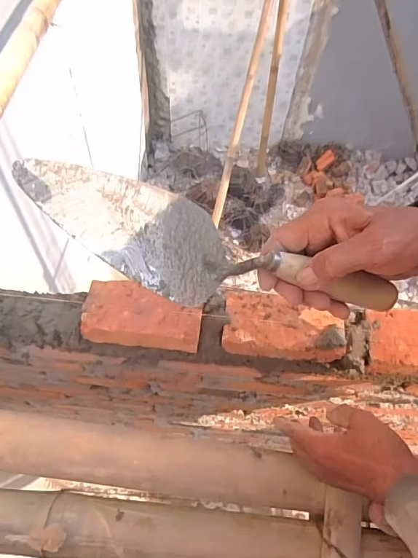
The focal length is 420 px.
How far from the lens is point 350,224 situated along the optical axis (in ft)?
1.058

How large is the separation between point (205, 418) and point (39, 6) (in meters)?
0.949

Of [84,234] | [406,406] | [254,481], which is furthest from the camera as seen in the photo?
[406,406]

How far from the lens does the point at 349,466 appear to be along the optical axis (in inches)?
15.68

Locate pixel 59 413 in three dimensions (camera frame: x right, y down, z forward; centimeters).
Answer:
(-31.5, 28.3, 88.3)

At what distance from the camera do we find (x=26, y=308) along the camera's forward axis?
0.571m

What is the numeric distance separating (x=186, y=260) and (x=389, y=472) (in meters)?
0.264

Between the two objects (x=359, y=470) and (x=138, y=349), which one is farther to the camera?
(x=138, y=349)

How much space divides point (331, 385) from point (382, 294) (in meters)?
0.293

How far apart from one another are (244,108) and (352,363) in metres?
2.197

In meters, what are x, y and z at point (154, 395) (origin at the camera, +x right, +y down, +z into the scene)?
(-0.095, 0.203, 0.732)

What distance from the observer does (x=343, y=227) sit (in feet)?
1.067

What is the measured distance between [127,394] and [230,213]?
2328 millimetres

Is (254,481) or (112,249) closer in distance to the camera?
(112,249)

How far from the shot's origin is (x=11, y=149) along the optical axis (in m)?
1.224

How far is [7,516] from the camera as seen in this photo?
420 millimetres

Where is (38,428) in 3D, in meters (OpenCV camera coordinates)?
(-0.184, 0.161, 0.451)

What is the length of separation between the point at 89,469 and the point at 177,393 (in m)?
0.282

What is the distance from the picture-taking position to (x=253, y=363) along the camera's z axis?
57.2 cm

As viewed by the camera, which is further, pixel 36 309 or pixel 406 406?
pixel 406 406

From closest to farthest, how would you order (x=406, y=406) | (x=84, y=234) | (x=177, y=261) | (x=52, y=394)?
(x=84, y=234) → (x=177, y=261) → (x=406, y=406) → (x=52, y=394)

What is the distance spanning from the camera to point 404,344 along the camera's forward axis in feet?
1.762

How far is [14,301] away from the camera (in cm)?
57.5
